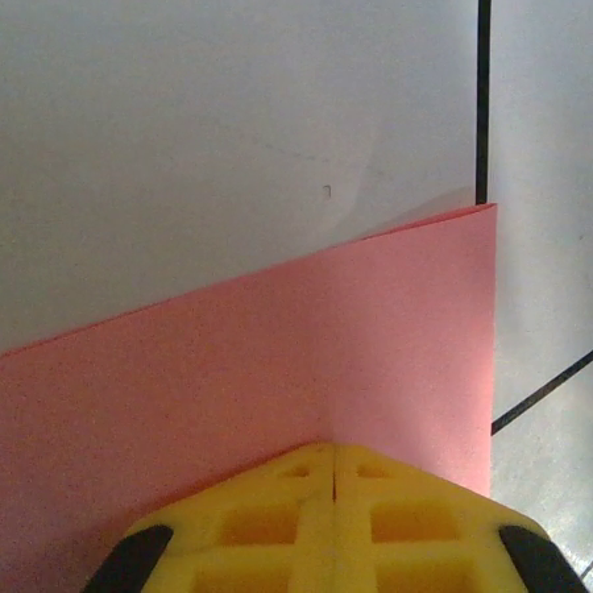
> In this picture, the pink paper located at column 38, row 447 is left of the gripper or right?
left
